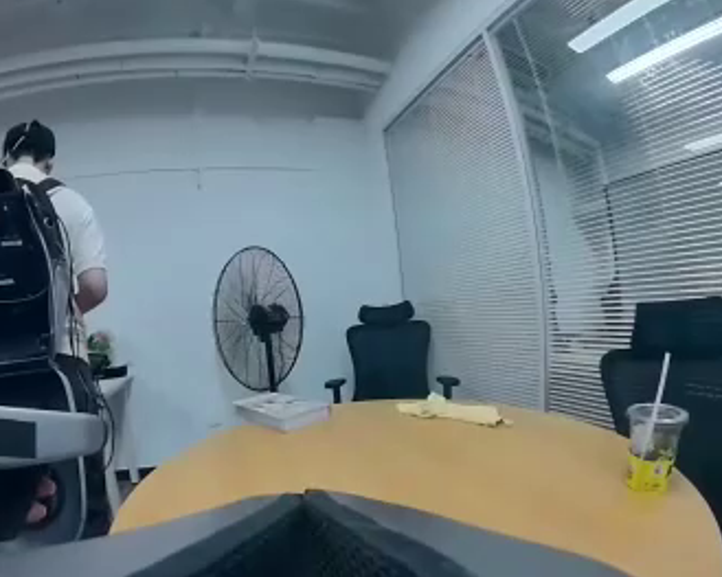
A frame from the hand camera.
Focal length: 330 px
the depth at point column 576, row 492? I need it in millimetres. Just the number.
415
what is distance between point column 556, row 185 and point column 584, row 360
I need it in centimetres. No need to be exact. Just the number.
71
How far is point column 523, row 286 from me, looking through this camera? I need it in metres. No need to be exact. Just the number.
1.43
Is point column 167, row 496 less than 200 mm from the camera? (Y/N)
N
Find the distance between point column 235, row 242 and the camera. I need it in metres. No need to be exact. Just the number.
2.13
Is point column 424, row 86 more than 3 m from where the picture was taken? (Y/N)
N
